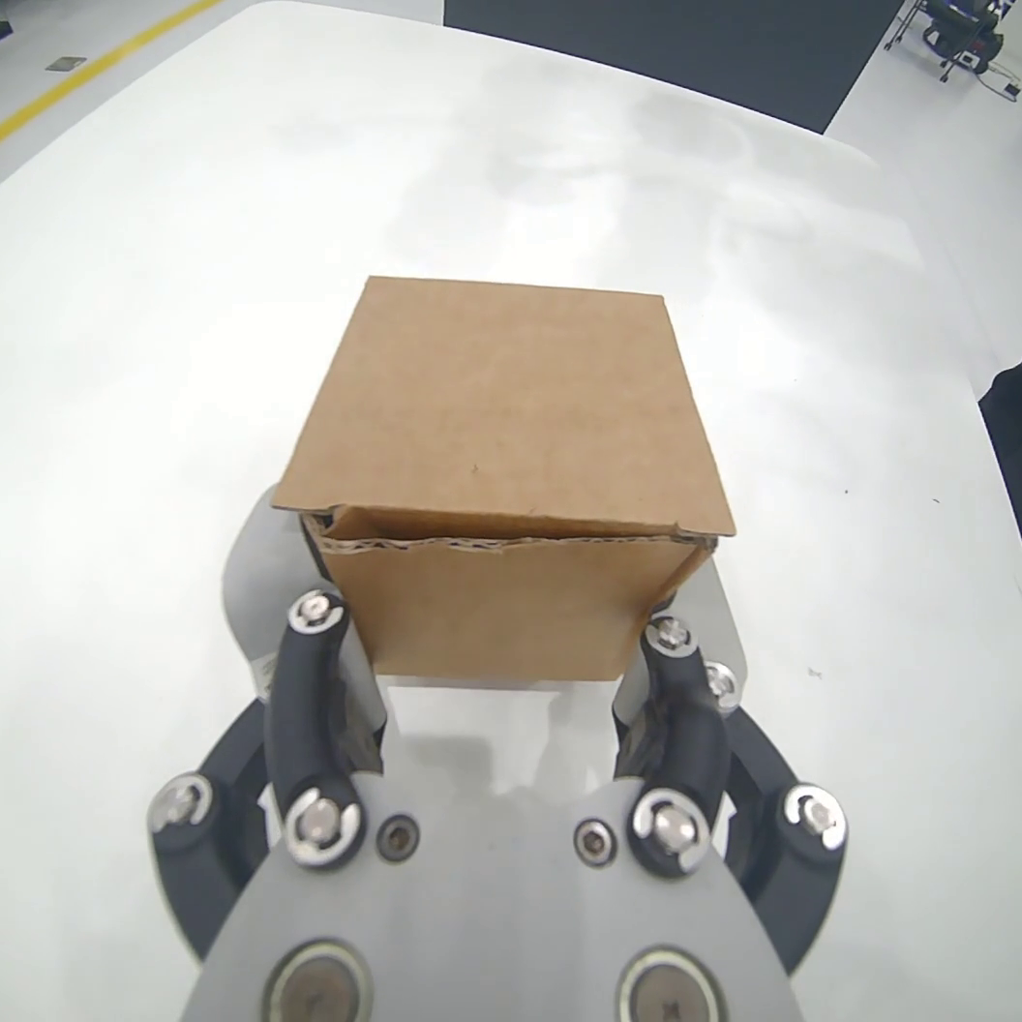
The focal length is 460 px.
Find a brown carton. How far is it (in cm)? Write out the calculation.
Pixel: (499, 477)
Edges: (285, 469), (724, 495)
Apparent size = √((724 − 285)² + (495 − 469)²) = 440 px
Actual size ≈ 8.1 cm
Depth = focal length × actual size / apparent size = 460 × 8.1 / 440 = 8.5 cm
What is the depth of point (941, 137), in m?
2.461
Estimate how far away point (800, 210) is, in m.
0.326
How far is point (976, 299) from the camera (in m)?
1.642
